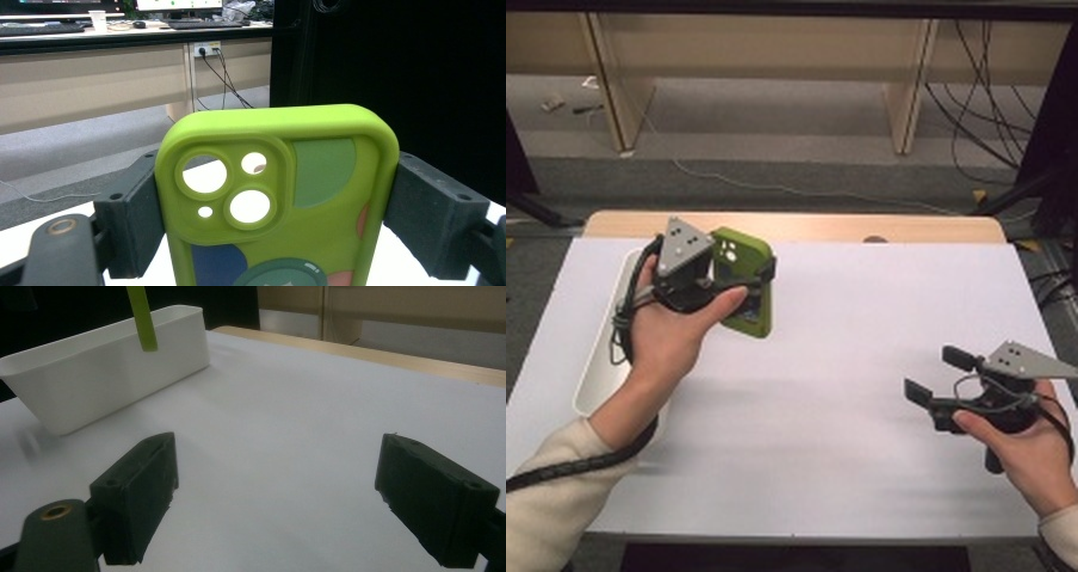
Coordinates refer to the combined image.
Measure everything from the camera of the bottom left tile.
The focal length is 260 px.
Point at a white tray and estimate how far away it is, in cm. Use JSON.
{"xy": [102, 370], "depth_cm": 34.2}
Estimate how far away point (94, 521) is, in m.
0.063
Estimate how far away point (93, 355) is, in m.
0.328
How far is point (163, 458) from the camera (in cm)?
8.4
